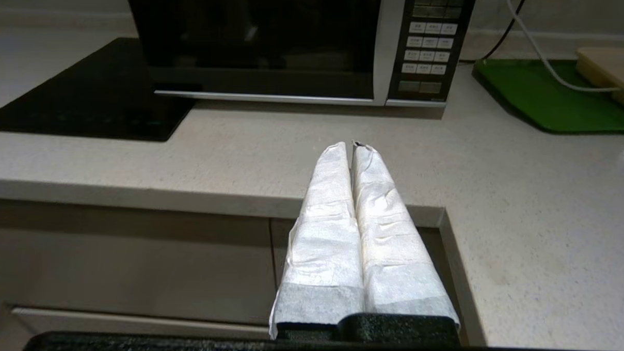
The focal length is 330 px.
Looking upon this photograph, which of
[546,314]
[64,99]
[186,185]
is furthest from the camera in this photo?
[64,99]

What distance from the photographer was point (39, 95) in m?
0.61

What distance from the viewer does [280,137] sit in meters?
0.52

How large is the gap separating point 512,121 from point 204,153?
0.52 meters

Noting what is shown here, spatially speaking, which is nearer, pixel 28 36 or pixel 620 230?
pixel 620 230

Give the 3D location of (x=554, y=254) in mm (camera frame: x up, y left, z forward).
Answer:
(-87, -268, 359)

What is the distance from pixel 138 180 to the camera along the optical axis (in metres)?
0.45

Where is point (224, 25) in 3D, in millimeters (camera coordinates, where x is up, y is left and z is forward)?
(216, 126, 476)

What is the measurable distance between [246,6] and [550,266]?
0.49 m

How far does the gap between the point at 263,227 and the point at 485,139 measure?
14.77 inches

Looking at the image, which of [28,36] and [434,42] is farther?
[28,36]

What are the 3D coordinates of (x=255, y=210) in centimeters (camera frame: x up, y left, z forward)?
(-4.6, 7.4, 43.5)

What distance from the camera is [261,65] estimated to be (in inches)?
20.13

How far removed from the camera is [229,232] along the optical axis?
19.86 inches

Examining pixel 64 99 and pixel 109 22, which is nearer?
pixel 64 99

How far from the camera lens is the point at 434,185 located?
1.444 ft

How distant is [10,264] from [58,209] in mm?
235

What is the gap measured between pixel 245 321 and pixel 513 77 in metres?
0.76

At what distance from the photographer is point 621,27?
0.78 metres

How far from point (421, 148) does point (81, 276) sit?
661 millimetres

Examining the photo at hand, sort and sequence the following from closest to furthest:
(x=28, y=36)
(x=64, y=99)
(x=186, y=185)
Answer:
(x=186, y=185) < (x=64, y=99) < (x=28, y=36)

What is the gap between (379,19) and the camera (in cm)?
43.9

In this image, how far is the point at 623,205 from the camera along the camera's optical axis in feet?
1.36
